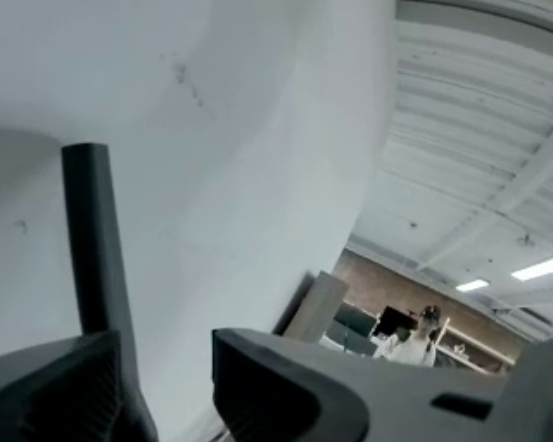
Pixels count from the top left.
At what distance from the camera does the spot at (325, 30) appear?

492 mm or so.

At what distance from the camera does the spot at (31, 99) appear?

109 mm or so.

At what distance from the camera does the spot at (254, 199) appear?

456 mm or so.

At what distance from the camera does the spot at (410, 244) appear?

5565 mm or so.

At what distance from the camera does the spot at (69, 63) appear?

123 mm or so.

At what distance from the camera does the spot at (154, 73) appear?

192 mm or so.

